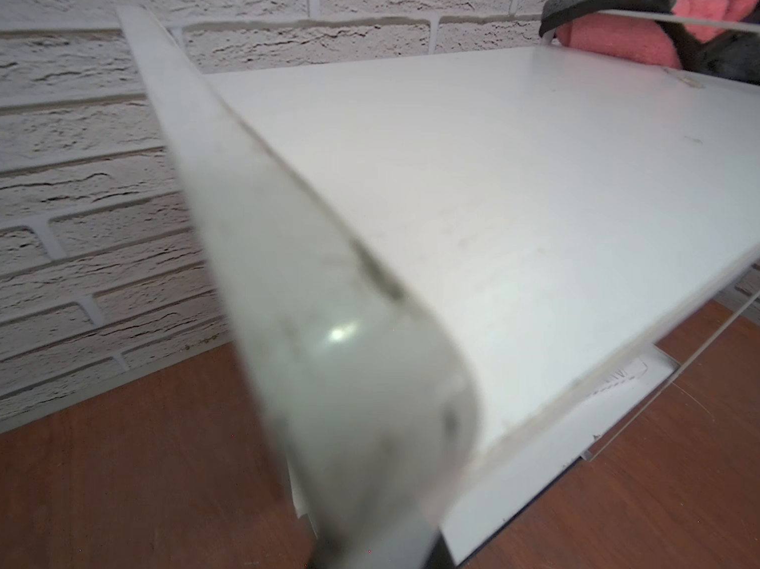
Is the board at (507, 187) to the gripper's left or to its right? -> My answer: right.
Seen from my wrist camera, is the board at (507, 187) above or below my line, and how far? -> About 0.071 meters up.
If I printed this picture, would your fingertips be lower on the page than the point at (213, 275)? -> Yes.
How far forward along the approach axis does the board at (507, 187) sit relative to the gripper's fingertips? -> Close to 0.022 meters.
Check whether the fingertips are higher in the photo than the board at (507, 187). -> No.
